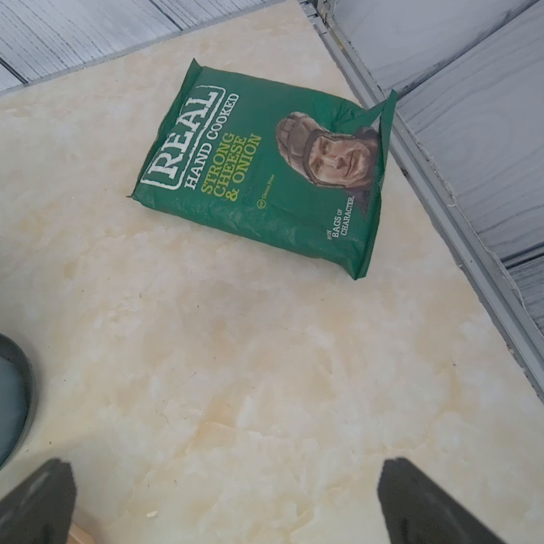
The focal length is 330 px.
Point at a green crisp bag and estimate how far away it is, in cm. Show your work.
Position in the image: (265, 162)
Endpoints: (167, 113), (380, 187)
Apparent span = √((380 − 167)² + (187 − 113)²) = 225 px
Physical span ≈ 24.0 cm
Depth = focal length × physical span / apparent span = 330 × 24.0 / 225 = 35.2 cm
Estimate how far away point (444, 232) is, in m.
0.35
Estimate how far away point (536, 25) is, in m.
0.26
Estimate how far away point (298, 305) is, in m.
0.30
